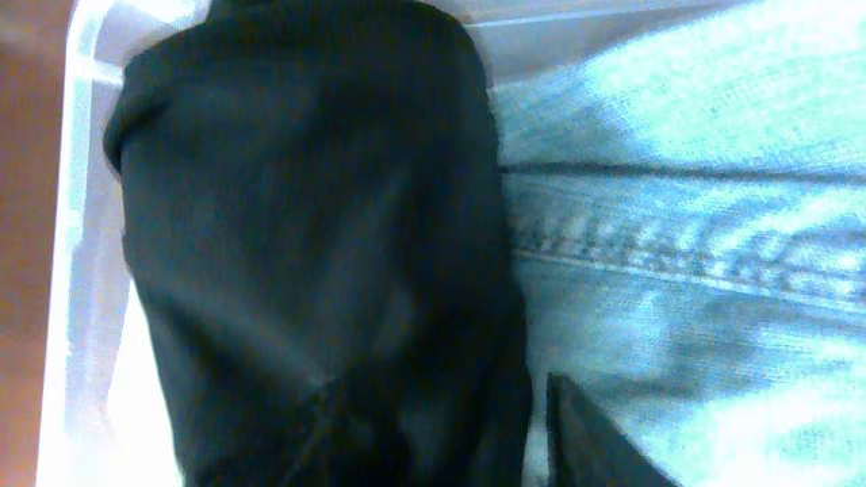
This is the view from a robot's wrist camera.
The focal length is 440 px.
How much do I need to move up or down, in my own frame, to center the gripper on the light blue cloth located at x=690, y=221, in m?

0.037 m up

If you want to line up with the light blue cloth, is it a left or a right move?

right

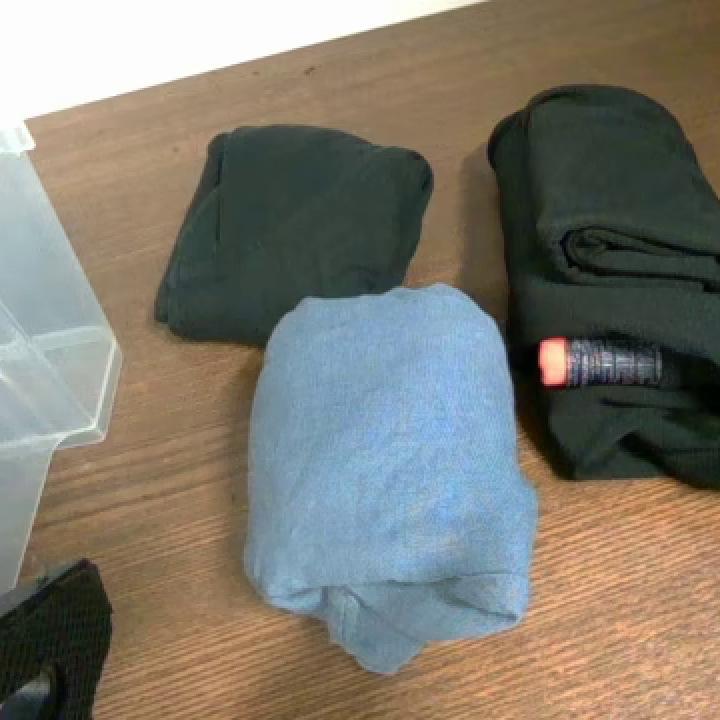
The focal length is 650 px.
If you want to line up with the dark cloth located at x=631, y=261, is it a left or a right move?

right

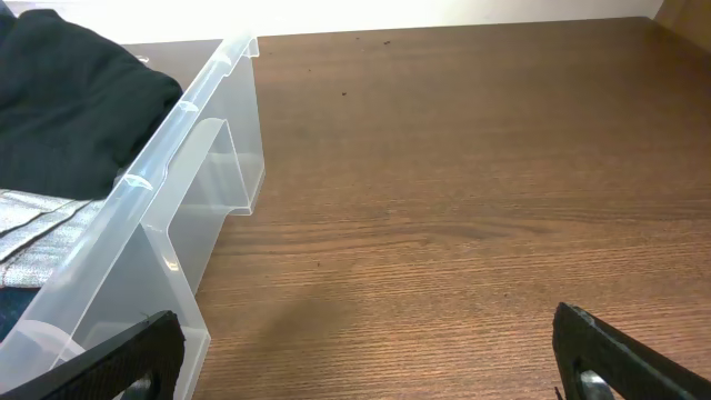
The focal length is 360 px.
If you want to line up with the dark cloth located at x=87, y=101, is it a left or a right move?

left

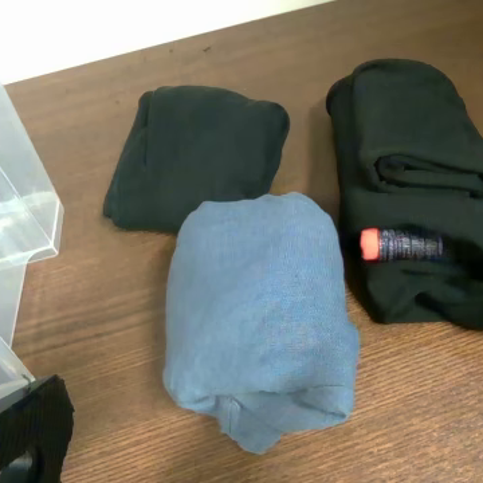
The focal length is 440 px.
If you want to line up with the black cloth located at x=421, y=176, is it a left or a right move?

right

